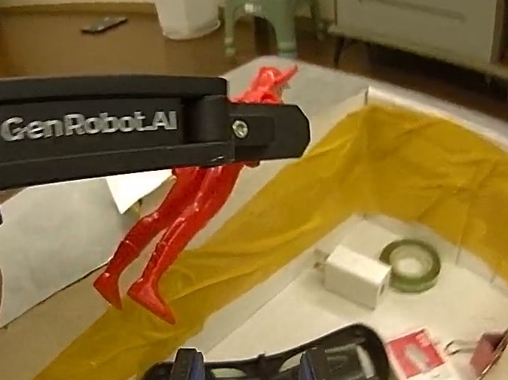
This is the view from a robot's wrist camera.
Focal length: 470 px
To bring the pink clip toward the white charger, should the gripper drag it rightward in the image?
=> no
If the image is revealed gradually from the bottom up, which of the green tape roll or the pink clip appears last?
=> the green tape roll
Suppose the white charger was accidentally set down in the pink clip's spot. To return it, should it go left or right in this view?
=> left
